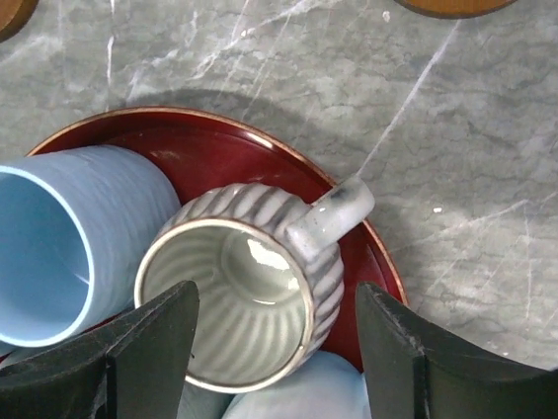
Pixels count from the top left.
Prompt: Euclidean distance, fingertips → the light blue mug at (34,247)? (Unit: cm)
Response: 17.1

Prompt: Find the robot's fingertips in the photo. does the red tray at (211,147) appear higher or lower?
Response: higher

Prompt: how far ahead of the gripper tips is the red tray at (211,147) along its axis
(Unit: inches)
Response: 4.9

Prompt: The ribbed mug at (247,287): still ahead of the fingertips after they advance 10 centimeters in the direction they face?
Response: no

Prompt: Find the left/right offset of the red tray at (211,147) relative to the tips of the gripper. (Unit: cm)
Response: left by 4.3

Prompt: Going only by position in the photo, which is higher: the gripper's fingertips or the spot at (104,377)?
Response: the gripper's fingertips

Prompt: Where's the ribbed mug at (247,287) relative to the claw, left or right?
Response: left

